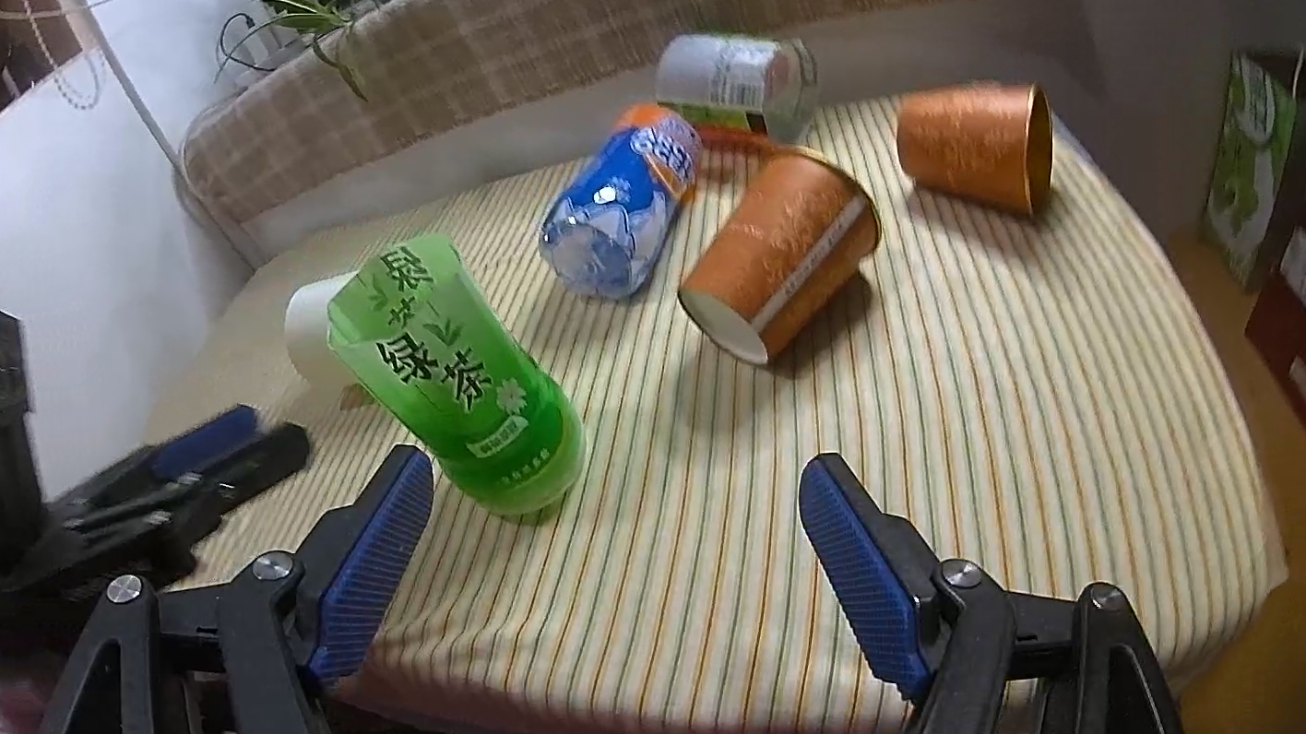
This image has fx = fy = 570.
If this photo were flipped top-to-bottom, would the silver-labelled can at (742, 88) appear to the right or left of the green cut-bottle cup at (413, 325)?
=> right
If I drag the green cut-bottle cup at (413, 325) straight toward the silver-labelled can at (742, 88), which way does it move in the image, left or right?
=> right
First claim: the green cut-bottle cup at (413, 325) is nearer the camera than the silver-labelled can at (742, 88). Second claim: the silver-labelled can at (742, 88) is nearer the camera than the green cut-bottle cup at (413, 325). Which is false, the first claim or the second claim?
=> the second claim
